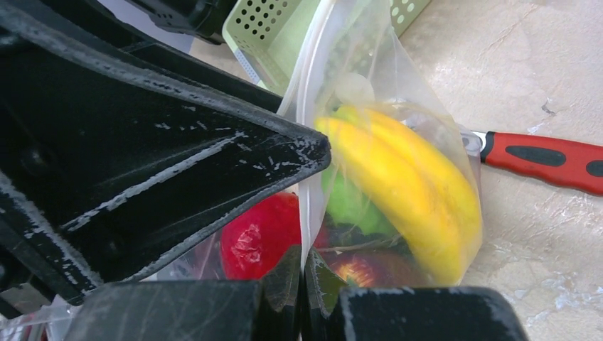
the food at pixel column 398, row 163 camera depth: 18.0 centimetres
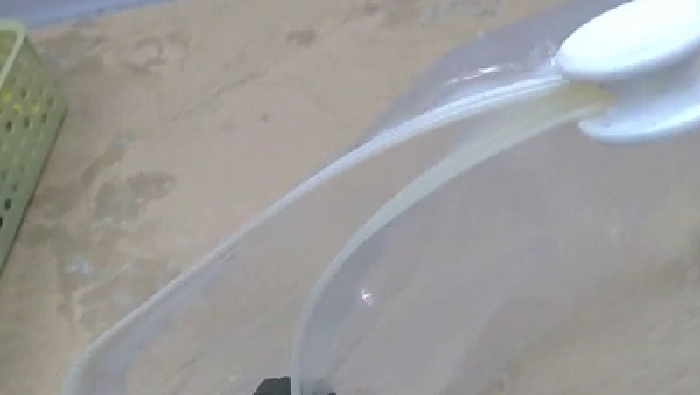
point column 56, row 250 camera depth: 52.0 centimetres
